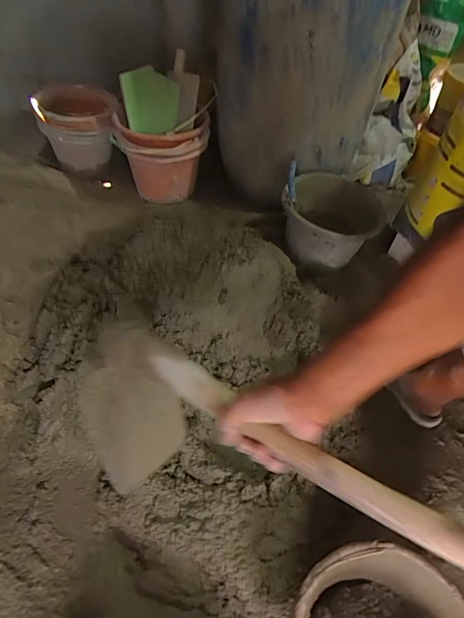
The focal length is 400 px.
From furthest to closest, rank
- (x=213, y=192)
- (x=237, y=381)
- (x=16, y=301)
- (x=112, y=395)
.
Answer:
(x=213, y=192) → (x=16, y=301) → (x=237, y=381) → (x=112, y=395)

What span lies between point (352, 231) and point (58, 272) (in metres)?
0.890

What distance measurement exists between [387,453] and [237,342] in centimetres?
46.8

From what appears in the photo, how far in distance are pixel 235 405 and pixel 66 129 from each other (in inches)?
44.10

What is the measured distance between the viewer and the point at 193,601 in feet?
2.148

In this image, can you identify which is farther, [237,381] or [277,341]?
[277,341]

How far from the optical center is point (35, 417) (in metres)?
0.845

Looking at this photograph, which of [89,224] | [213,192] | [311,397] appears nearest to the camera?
[311,397]

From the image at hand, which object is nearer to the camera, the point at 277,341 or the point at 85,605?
the point at 85,605

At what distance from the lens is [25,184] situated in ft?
3.879

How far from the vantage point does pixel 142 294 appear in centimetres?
88.4

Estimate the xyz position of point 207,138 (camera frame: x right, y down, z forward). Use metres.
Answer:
(-0.074, -0.518, 1.216)

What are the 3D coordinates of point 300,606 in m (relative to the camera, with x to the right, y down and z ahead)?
(0.094, 0.407, 0.547)

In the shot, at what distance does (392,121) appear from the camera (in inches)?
54.31

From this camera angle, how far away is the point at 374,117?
1353 mm

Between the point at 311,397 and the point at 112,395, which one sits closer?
the point at 311,397

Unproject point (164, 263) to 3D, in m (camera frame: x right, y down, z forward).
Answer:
(-0.159, -0.108, 0.940)

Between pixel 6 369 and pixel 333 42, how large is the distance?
1.077 meters

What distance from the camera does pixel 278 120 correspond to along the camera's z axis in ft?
4.171

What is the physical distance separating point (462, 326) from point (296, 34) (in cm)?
92.5

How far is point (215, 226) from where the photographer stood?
115.5 centimetres

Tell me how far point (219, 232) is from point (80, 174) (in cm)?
55.8

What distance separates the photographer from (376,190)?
58.73 inches
